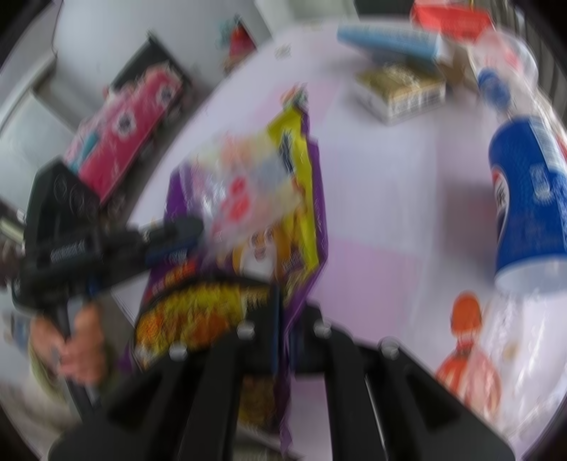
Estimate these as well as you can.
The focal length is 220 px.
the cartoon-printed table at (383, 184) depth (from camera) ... 14 centimeters
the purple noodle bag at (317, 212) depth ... 11 centimeters
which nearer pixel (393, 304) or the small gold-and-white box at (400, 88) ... pixel (393, 304)
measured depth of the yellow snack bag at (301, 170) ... 13 centimeters
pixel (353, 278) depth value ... 12 centimeters
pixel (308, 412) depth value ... 10 centimeters
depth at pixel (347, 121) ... 18 centimeters
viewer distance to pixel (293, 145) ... 13 centimeters
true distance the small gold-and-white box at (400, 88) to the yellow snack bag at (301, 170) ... 12 centimeters
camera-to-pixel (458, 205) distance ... 11 centimeters
